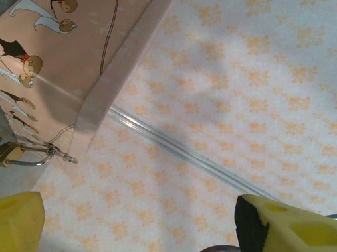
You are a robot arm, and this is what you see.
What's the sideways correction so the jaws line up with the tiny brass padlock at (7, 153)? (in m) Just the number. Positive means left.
0.134
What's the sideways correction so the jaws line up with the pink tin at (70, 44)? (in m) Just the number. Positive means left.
0.043
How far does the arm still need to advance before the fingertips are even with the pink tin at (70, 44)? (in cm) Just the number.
9.2
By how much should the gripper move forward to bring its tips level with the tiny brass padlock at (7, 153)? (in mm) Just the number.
147
